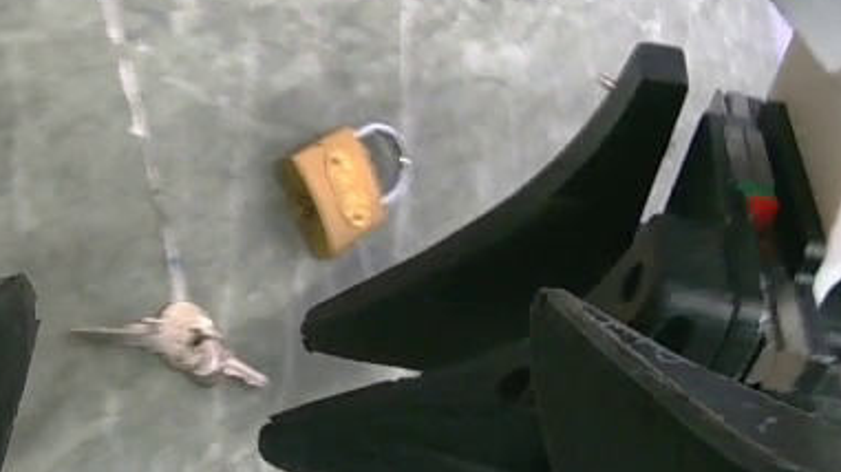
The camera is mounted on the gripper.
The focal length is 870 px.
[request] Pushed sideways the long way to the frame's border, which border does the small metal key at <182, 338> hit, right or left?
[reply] right
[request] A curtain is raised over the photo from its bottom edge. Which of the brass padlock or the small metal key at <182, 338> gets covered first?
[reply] the small metal key
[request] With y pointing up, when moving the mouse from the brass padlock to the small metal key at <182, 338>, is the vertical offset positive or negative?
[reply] negative
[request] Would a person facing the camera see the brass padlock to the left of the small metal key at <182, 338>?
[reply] yes
